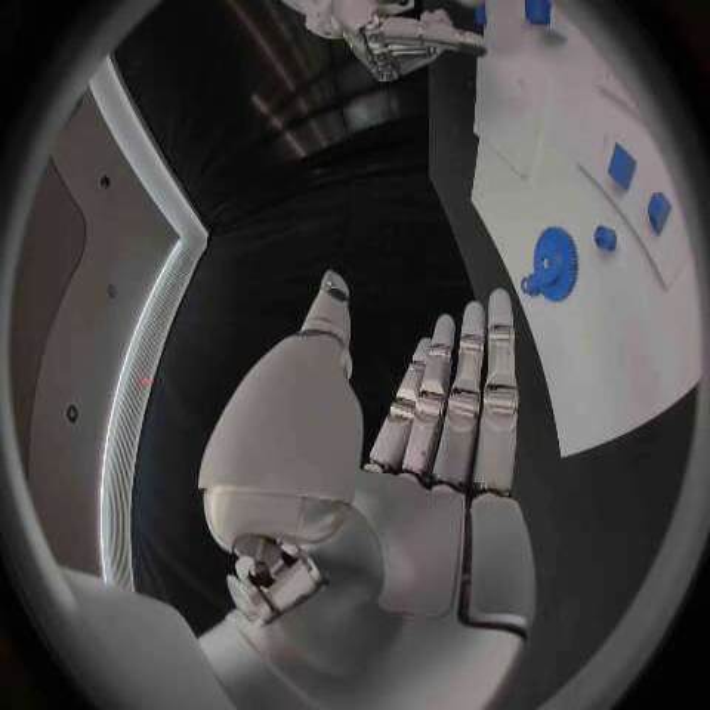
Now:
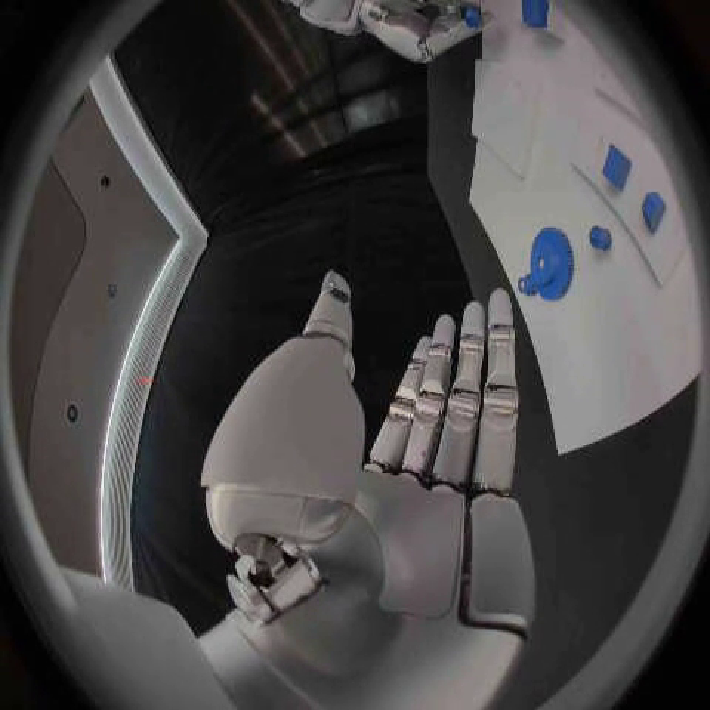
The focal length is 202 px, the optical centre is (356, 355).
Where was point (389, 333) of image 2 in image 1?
[390, 333]
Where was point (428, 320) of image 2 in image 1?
[428, 320]
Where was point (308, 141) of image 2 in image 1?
[308, 141]
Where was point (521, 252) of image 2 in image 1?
[524, 251]
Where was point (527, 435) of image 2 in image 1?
[529, 436]
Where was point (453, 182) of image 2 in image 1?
[454, 181]
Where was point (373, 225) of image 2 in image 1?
[374, 225]
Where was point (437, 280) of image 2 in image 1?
[438, 280]
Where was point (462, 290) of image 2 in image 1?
[462, 290]
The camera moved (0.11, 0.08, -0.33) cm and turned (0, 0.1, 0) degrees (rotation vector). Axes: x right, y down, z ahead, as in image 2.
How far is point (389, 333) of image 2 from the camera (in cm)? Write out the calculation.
Match in image 1: (390, 333)
Lens distortion: small
Without the rotation = (390, 333) rotated by (0, -0.1, 0) degrees = (390, 333)
Disparity in x = 390 - 389 = 1 px, too small to triangulate
Estimated depth ~ 75.8 cm
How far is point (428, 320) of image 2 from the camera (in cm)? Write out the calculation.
Match in image 1: (428, 320)
Lens distortion: small
Without the rotation = (428, 320) rotated by (0, -0.1, 0) degrees = (428, 320)
Disparity in x = 428 - 428 = 0 px, too small to triangulate
Estimated depth ~ 73.7 cm
